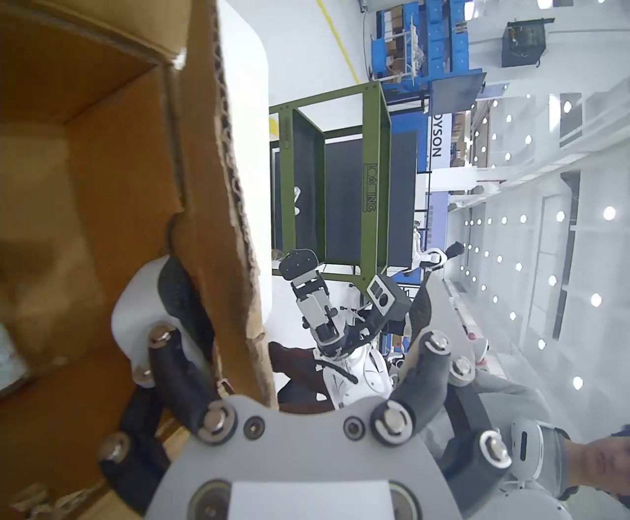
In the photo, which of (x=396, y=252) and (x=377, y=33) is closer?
(x=396, y=252)

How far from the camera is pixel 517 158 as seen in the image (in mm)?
4479

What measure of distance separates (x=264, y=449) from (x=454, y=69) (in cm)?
549.3

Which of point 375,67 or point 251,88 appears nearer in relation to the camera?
point 251,88

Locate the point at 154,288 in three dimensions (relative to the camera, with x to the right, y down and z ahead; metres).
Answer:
(-0.057, 0.010, 0.086)

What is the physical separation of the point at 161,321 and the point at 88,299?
0.20m

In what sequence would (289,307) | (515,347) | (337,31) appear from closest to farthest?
(289,307) < (337,31) < (515,347)

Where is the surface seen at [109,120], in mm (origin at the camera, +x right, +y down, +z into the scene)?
(-136, -97, 151)

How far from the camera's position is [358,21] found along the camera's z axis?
3182 mm

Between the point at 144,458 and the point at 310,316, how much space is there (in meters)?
0.26

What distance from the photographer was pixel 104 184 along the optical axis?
17.0 centimetres

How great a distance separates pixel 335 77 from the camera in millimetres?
2527

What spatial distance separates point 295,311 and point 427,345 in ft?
6.29

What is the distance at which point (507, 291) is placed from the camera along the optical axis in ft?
17.11

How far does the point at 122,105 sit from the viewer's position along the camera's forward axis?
14.4 cm

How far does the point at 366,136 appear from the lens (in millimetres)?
772

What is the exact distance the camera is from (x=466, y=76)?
351.1 centimetres

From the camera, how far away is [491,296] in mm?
5768

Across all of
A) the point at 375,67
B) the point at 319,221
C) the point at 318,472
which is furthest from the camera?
the point at 375,67

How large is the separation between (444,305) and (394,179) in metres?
1.36

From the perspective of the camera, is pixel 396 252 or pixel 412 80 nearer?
pixel 396 252

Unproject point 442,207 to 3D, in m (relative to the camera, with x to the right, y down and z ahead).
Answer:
(3.045, -1.254, 5.255)

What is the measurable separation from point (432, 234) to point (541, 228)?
197.3 centimetres
